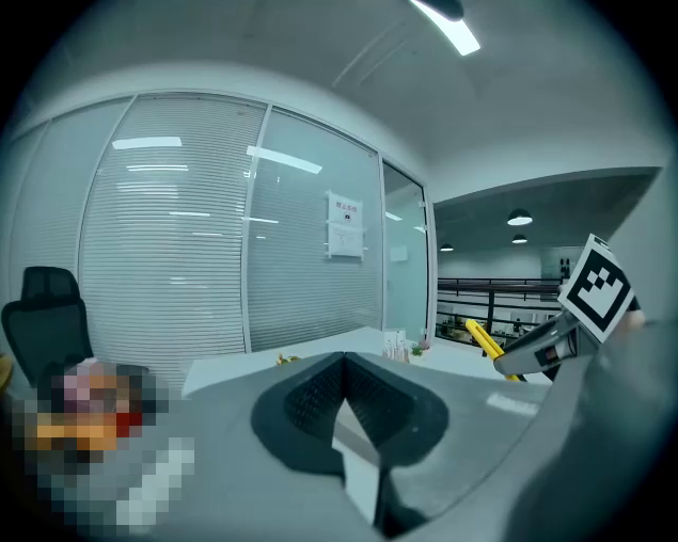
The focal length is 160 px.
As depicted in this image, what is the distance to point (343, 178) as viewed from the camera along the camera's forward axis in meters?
1.176

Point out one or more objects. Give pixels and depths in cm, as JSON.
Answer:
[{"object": "knife", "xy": [486, 343], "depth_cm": 16.8}]

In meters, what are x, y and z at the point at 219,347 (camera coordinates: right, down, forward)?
(-0.655, 0.414, 0.717)

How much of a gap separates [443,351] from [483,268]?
17.885 feet

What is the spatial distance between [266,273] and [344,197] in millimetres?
781

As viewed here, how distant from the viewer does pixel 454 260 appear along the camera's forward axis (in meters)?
4.900

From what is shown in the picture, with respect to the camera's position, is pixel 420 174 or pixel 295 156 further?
pixel 420 174

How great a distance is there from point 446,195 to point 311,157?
1781mm

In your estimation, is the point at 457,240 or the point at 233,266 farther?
the point at 457,240

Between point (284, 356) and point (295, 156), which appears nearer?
point (284, 356)

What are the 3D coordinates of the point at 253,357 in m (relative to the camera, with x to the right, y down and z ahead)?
(-0.374, 0.378, 0.607)

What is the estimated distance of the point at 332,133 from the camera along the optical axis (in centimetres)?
112.9

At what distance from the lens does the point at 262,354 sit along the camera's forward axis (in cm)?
64.4

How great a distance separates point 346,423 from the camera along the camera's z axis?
24.5cm

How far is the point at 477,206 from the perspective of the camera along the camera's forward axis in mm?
3475

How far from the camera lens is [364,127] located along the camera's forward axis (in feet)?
4.298

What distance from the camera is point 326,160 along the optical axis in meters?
1.096

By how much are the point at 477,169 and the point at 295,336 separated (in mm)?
2613
